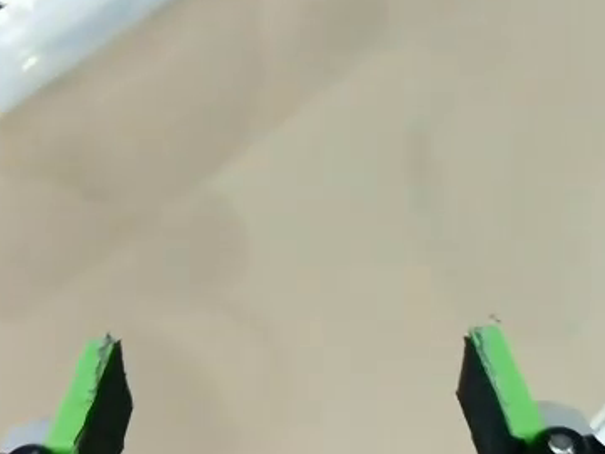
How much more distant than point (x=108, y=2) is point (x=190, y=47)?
Point (x=190, y=47) sits 6.1 centimetres further back.
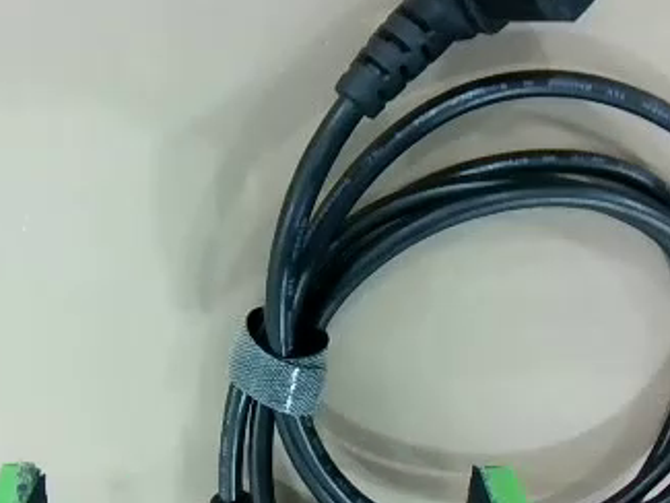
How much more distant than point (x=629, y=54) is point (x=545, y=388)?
Point (x=545, y=388) sits 3.5 centimetres further back.
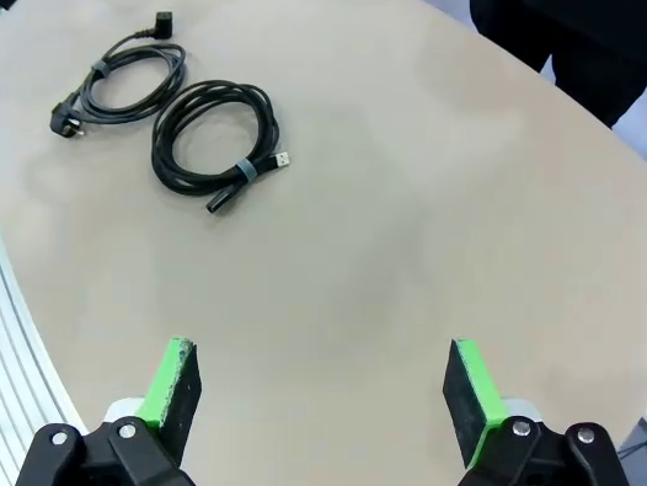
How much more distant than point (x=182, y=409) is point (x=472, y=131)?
Point (x=472, y=131) sits 31.1 centimetres further back.
